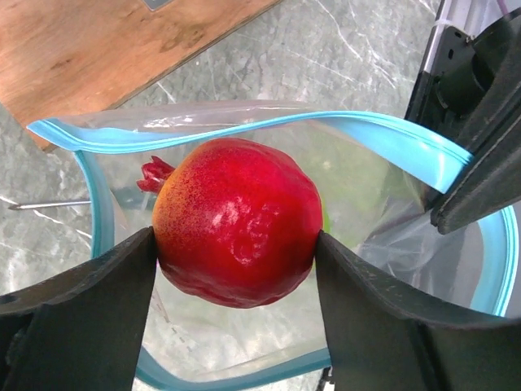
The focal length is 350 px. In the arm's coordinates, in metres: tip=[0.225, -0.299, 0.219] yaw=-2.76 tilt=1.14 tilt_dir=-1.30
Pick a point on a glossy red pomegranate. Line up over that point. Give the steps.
Glossy red pomegranate: pixel (238, 220)
Going straight down, the gripper lands at: (237, 238)
Offset right in the picture ~ -0.005 m
Offset up in the picture ~ 0.003 m
Picture right, in the arm's axes = (cos(yaw), sin(yaw)) = (cos(-2.76), sin(-2.76)) = (-0.928, -0.372)
Picture up, in the arm's axes = (-sin(yaw), cos(yaw)) = (0.372, -0.928)
Move = offset right * picture right + offset up * picture up = -0.005 * (-0.928, -0.372) + 0.003 * (0.372, -0.928) = (0.006, -0.001) m
New position = tip + move = (0.225, -0.299) + (0.006, -0.001) = (0.231, -0.300) m
Length of the move = sqrt(0.006**2 + (-0.001)**2) = 0.006 m
Lined up already (within 0.02 m)? 0.006 < 0.02, so yes
